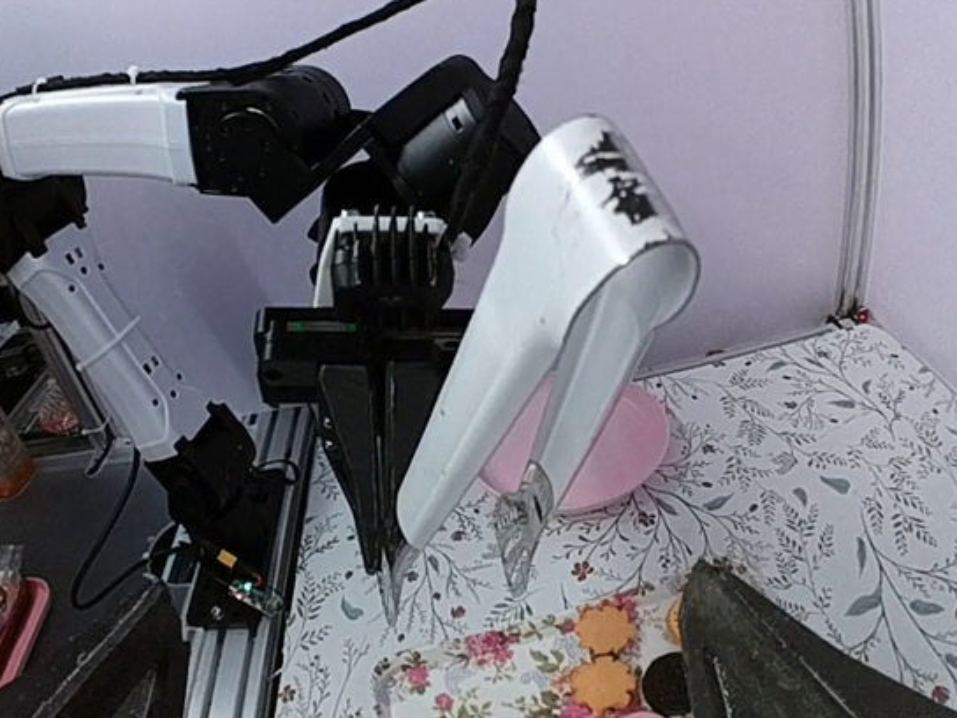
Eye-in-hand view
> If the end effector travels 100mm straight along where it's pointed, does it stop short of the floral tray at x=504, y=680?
Yep.
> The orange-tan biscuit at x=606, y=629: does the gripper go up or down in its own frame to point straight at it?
Down.
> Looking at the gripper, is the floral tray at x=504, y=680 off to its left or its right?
Right.
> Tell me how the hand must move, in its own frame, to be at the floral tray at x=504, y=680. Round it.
5cm to the right, then 31cm down, then 16cm forward.
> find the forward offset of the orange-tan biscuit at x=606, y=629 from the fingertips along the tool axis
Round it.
18cm.
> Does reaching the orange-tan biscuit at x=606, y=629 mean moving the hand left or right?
Right.
